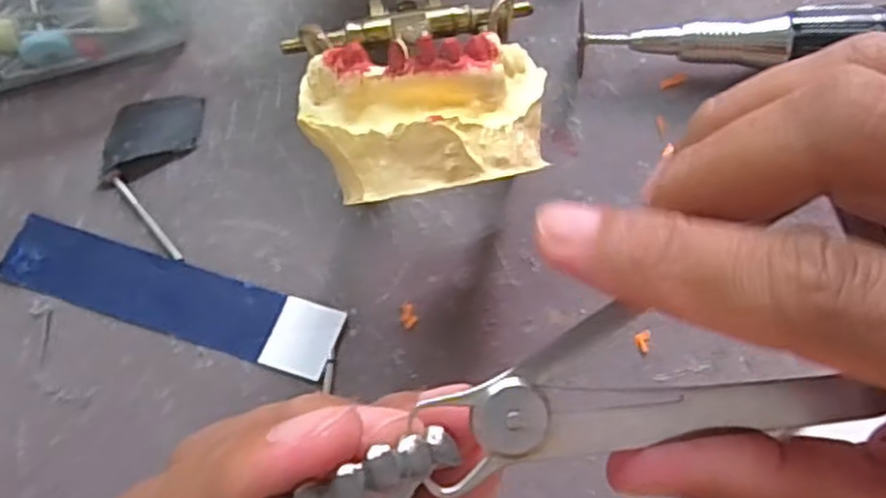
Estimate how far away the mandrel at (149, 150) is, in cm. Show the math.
Edges: (194, 95), (170, 259)
True size ~ 5.2 cm
Apparent size = sqrt((194 - 170)**2 + (259 - 95)**2) = 166 px
Focal length ~ 740 px
Distance = focal length * true size / apparent size = 740 * 5.2 / 166 = 23.2 cm
